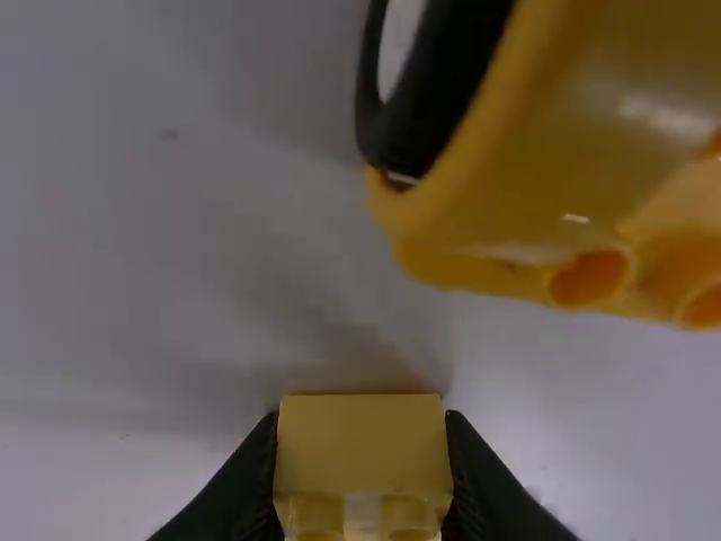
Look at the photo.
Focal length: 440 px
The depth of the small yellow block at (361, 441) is 8.0 centimetres.
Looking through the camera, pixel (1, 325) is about 6.9 centimetres away.
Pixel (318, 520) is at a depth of 7.5 centimetres.
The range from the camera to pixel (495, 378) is 9.1 centimetres.
